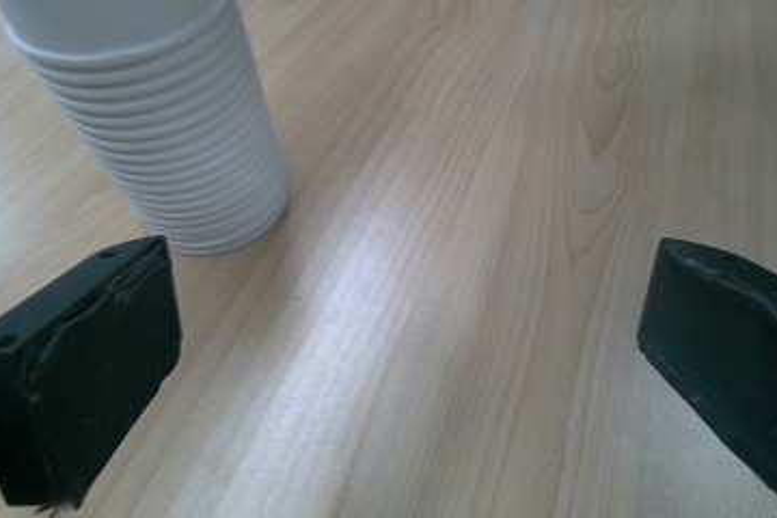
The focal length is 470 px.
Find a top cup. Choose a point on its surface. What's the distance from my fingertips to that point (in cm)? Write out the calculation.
Where the fingertips would meet: pixel (421, 267), depth: about 11.2 cm
Top cup: pixel (63, 29), depth: about 13.0 cm
Ahead = object depth - fingertip depth = 13.0 - 11.2 = 1.8 cm
Right of the fingertips: about -9.9 cm
Down from the fingertips: about -6.7 cm
Total distance = sqrt(ahead^2 + right^2 + down^2) = sqrt(1.8^2 + (-9.9)^2 + (-6.7)^2) = 12.1 cm
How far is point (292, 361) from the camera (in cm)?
18.3
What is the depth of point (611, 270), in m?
0.201
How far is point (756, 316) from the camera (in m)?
0.065
